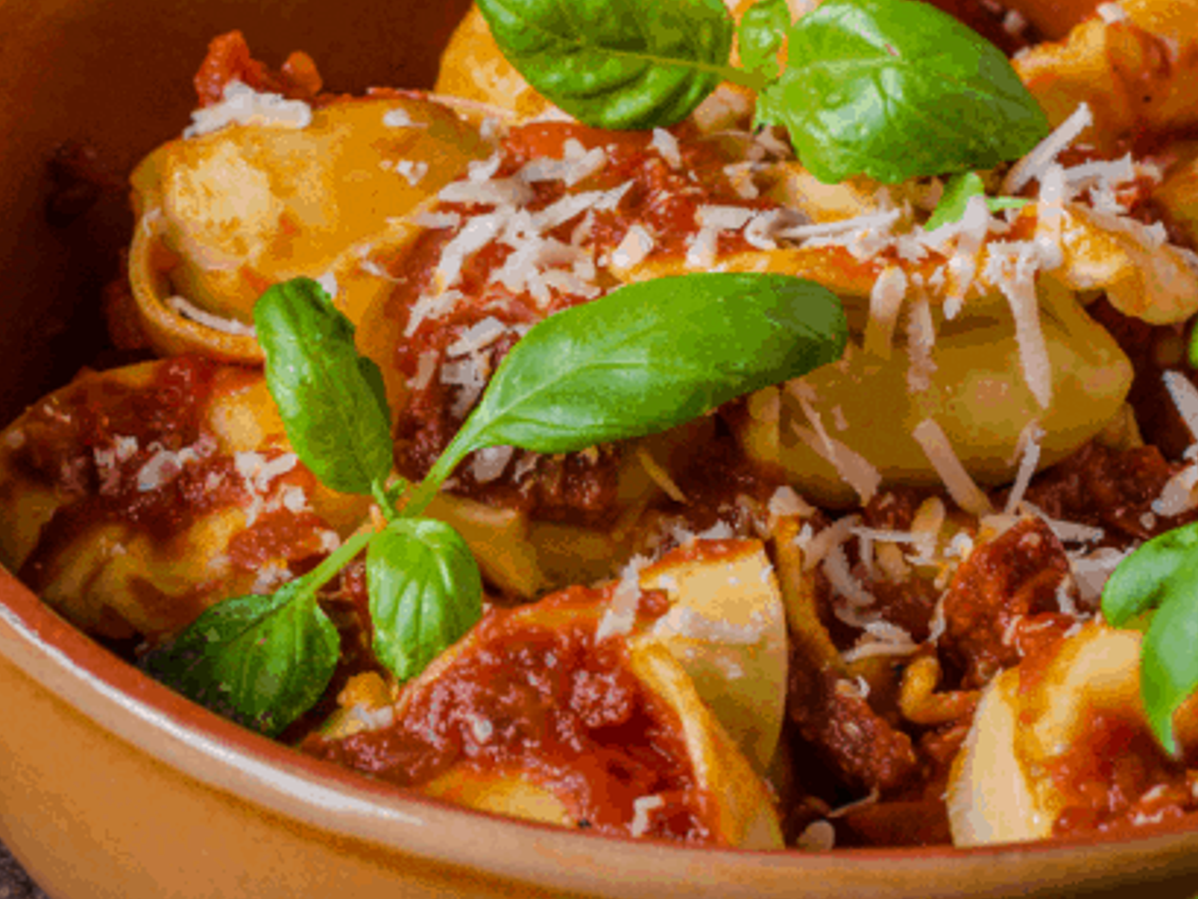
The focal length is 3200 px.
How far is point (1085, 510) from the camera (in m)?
0.29
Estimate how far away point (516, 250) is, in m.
0.30
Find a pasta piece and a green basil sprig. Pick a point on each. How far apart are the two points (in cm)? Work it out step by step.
Pasta piece: pixel (584, 721), depth ≈ 26.6 cm
Green basil sprig: pixel (519, 408), depth ≈ 27.5 cm
Difference across the image ≈ 2.6 cm
Depth difference = 27.5 - 26.6 = 0.9 cm
Total distance = √(difference across the image² + depth difference²) = √(2.6² + 0.9²) = 2.8 cm
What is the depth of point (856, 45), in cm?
29.9
